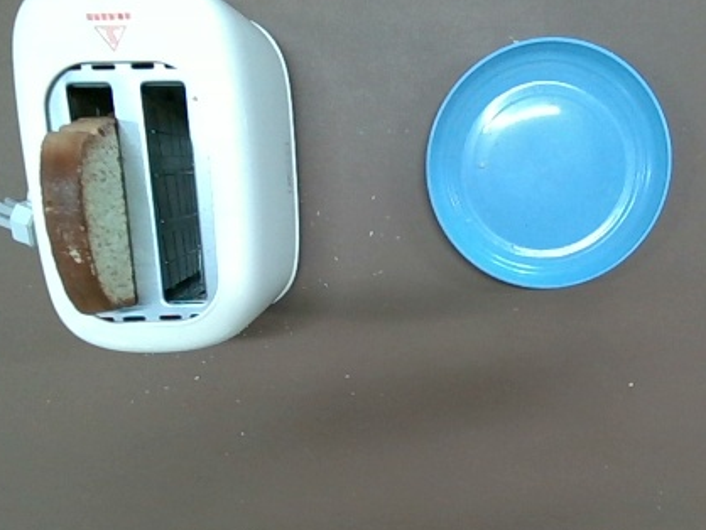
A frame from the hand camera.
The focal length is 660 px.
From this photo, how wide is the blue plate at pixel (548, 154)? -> 0.197 m
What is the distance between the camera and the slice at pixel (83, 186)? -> 0.328 m
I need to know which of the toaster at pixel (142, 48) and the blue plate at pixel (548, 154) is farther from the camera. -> the blue plate
